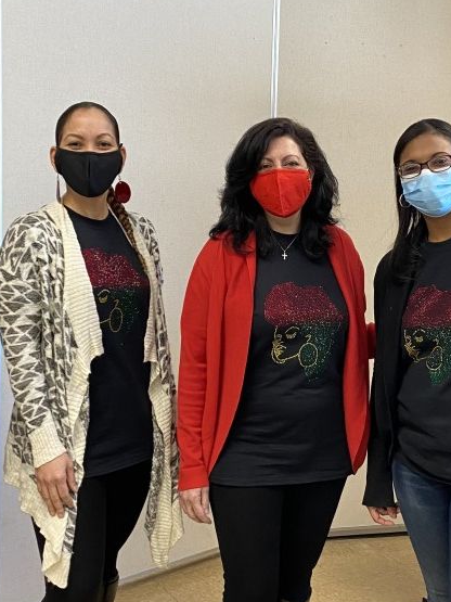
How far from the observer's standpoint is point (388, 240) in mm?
3780

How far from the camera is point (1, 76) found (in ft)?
9.11

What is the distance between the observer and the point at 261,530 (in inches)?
82.0

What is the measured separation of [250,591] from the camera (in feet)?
6.91

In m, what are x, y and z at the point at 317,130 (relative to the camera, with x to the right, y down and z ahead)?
(0.35, -0.66, 3.62)

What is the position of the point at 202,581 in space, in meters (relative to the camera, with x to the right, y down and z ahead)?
(-0.08, 0.99, 3.39)

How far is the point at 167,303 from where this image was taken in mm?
3271

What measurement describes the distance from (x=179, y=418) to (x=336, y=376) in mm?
364

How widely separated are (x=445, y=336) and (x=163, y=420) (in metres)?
0.69

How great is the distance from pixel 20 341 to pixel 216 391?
44 centimetres

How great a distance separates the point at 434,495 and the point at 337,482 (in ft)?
0.73

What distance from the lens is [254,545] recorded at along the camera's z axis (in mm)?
2083

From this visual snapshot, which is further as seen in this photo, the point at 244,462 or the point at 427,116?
the point at 427,116

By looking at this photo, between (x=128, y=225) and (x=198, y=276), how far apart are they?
10.5 inches

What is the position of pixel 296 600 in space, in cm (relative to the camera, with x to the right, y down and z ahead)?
(17, 70, 225)

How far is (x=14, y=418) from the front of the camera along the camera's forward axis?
2116 millimetres

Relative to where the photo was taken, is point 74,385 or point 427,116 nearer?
point 74,385

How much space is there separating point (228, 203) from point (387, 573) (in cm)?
191

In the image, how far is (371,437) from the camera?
2.19 metres

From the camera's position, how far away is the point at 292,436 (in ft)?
6.80
